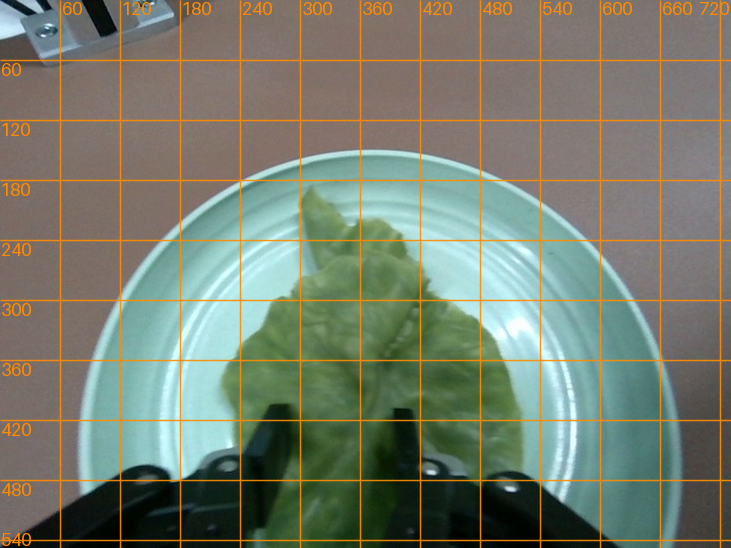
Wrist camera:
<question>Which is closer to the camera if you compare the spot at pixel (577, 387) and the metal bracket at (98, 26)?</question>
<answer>spot at pixel (577, 387)</answer>
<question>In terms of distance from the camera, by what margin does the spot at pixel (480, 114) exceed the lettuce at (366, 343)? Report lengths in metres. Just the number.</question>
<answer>0.086</answer>
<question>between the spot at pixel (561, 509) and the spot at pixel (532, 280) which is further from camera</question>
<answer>spot at pixel (532, 280)</answer>
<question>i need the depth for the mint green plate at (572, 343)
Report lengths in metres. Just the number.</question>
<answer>0.173</answer>
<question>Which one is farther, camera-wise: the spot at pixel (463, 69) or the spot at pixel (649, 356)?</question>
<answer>spot at pixel (463, 69)</answer>
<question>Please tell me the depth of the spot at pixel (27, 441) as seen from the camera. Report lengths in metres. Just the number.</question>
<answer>0.160</answer>
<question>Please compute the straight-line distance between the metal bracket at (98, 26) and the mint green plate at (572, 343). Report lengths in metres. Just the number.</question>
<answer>0.300</answer>
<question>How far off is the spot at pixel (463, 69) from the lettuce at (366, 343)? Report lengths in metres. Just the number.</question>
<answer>0.191</answer>
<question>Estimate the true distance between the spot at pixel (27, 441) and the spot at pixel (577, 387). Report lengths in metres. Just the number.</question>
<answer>0.204</answer>
